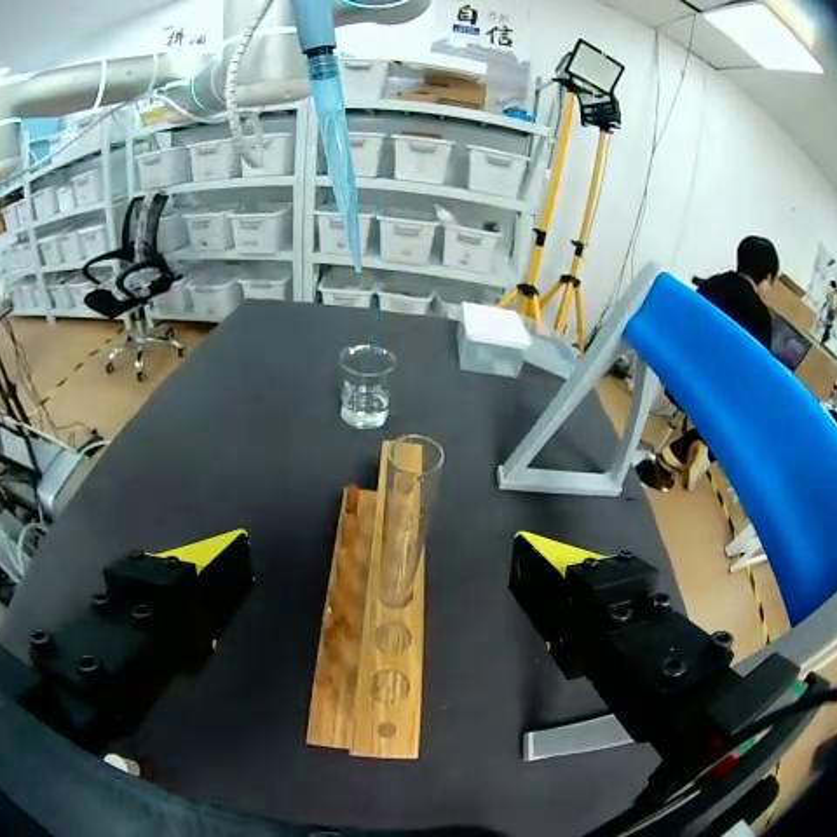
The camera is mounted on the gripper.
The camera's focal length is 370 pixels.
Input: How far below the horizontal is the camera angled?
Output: about 39°
